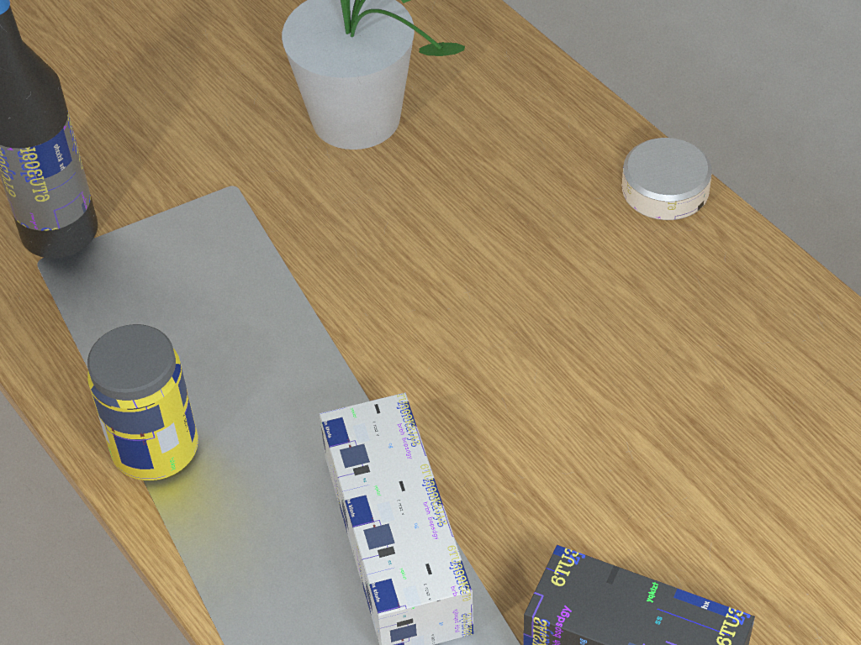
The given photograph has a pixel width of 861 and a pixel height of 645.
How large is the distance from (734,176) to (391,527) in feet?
4.71

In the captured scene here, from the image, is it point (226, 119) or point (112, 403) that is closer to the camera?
point (112, 403)

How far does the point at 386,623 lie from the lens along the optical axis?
1.36 metres

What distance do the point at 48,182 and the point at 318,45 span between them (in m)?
0.29

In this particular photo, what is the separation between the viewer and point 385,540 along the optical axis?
1.39m

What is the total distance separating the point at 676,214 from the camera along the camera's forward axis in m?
1.68

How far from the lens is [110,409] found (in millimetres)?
1433

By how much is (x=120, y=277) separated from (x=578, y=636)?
0.61 metres

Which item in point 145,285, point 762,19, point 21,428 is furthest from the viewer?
point 762,19

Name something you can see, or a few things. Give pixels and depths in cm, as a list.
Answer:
- box (397, 524): 139.6 cm

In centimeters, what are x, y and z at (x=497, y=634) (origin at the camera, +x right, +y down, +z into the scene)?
(5.4, 25.2, 140.9)

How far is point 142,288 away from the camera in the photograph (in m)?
1.65

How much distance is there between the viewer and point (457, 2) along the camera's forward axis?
6.229 feet

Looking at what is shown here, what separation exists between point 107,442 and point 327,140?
0.43 metres

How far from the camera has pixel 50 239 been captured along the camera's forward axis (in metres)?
1.66

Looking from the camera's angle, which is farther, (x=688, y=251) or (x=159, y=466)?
(x=688, y=251)

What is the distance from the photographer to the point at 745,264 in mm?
1649

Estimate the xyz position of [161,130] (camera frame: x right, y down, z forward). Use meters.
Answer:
(-0.275, -0.197, 1.789)
